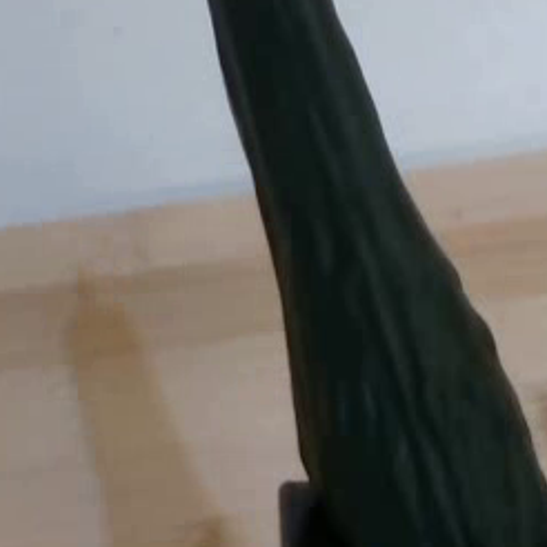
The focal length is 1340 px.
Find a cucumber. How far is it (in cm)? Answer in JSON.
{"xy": [414, 439], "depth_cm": 16.1}
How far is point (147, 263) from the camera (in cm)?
37.7
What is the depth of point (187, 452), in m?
0.36
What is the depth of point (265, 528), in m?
0.35
